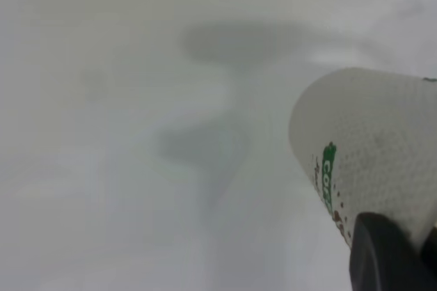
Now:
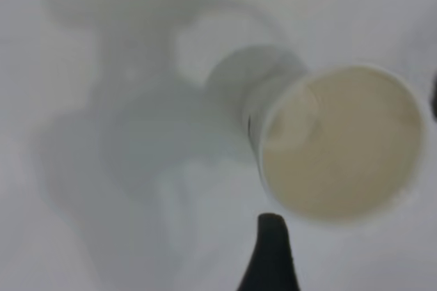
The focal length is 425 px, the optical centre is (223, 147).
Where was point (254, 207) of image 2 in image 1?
[299, 238]
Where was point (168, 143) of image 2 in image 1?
[213, 170]
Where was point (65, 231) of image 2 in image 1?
[120, 248]
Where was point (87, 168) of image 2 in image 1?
[140, 190]
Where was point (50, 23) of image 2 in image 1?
[112, 61]
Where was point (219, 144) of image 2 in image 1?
[263, 173]
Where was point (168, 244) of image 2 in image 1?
[213, 269]
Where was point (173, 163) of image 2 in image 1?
[218, 190]
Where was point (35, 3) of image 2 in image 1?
[100, 44]
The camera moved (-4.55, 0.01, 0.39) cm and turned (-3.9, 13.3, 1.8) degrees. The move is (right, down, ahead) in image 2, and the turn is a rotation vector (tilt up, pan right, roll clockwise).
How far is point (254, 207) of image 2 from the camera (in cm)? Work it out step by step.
Same point in image 1: (299, 238)
Lens distortion: small
With the camera's turn undone = (299, 238) rotated by (3.9, -13.3, -1.8) degrees = (201, 206)
Parallax in x = 201 − 254 = -53 px
Pixels from centre = 201 − 223 = -22 px
Depth = (focal length × move right − pixels from centre × move ahead) ÷ parallax = (425 × (-4.55) − (-22) × 0.39) ÷ (-53) = (-1933.75 − (-8.58)) ÷ (-53) = -1925.17 ÷ (-53) = 36.3 cm
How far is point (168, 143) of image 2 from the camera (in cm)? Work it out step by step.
Same point in image 1: (213, 170)
Lens distortion: small
With the camera's turn undone = (213, 170) rotated by (3.9, -13.3, -1.8) degrees = (112, 143)
Parallax in x = 112 − 168 = -56 px
Pixels from centre = 112 − 223 = -111 px
Depth = (focal length × move right − pixels from centre × move ahead) ÷ parallax = (425 × (-4.55) − (-111) × 0.39) ÷ (-56) = (-1933.75 − (-43.29)) ÷ (-56) = -1890.46 ÷ (-56) = 33.8 cm
